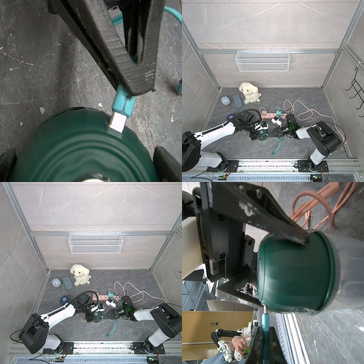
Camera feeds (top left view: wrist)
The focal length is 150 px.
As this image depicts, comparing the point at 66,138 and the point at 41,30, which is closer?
the point at 66,138

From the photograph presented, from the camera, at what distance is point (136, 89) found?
2.92 inches

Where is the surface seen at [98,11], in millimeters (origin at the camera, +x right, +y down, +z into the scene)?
(3, -33, 64)

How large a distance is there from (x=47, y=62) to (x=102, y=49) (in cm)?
14.0

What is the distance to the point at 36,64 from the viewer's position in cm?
19.4

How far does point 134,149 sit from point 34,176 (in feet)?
0.159

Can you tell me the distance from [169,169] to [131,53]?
0.197 ft

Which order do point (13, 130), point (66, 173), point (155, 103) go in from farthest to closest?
point (155, 103), point (13, 130), point (66, 173)

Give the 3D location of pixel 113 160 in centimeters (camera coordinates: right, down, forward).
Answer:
(1.0, 2.9, 7.5)

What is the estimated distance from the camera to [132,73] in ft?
0.240

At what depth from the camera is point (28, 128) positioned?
0.181 m

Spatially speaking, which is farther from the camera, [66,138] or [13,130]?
[13,130]

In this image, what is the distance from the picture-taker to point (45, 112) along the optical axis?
0.185 meters

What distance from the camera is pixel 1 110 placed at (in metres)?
0.181

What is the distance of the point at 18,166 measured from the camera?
77mm

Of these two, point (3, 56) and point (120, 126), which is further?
point (3, 56)

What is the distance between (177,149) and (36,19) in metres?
0.241

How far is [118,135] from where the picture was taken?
8.0 centimetres

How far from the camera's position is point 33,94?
18.7 cm

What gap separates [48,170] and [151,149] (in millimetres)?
154

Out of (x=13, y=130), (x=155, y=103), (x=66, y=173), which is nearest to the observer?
(x=66, y=173)

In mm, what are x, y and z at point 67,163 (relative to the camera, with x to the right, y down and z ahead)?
(-10, 29, 70)

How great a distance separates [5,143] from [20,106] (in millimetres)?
40
